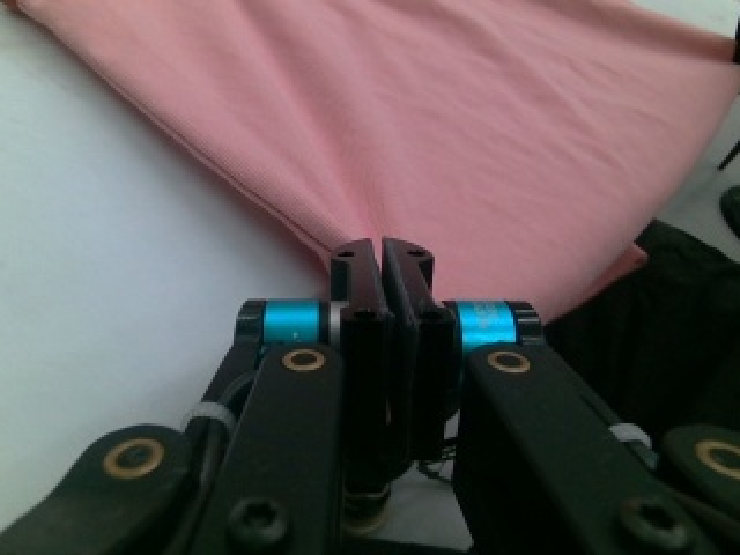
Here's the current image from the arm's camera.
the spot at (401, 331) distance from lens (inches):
3.4
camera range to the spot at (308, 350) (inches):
3.0
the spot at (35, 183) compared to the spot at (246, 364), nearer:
spot at (246, 364)
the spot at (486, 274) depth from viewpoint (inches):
6.3
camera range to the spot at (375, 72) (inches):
7.8
